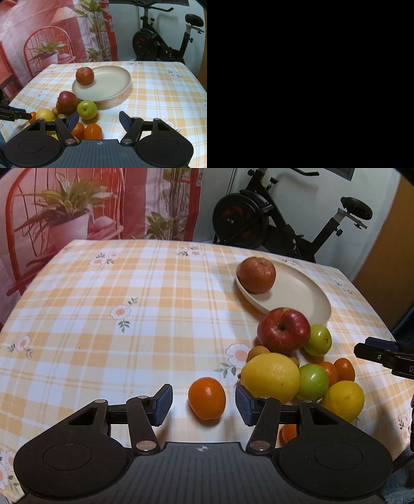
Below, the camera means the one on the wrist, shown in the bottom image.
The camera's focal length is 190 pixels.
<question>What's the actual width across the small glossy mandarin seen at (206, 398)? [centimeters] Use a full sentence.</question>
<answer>From the image, the width of the small glossy mandarin seen at (206, 398) is estimated at 3.5 cm.</answer>
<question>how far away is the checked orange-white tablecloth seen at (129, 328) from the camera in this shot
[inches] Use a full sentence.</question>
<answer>The z-distance from the camera to the checked orange-white tablecloth seen at (129, 328) is 9.6 in.</answer>
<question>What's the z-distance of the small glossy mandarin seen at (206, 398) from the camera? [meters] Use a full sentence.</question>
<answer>The depth of the small glossy mandarin seen at (206, 398) is 0.169 m.</answer>
